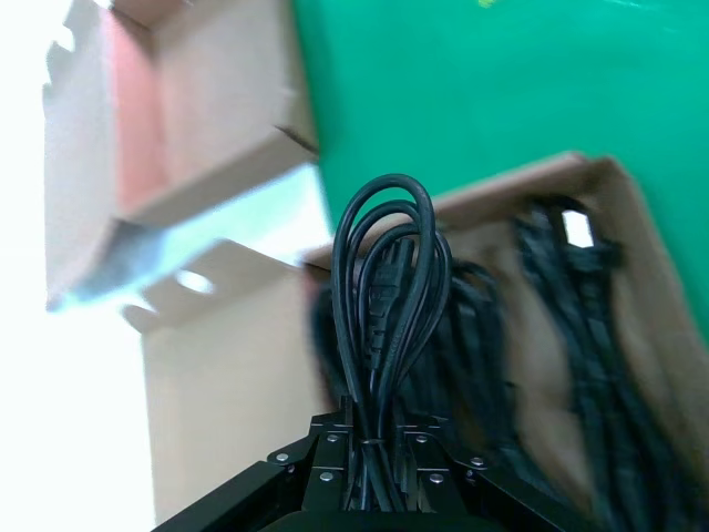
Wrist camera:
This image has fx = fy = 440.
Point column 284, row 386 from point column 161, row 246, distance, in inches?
around 7.7 inches
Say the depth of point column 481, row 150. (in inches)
around 11.4 inches
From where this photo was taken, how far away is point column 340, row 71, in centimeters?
around 34.8 centimeters
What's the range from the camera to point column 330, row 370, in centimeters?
around 27.2 centimeters
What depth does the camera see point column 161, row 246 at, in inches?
around 15.9 inches
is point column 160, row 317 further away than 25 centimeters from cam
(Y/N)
Y
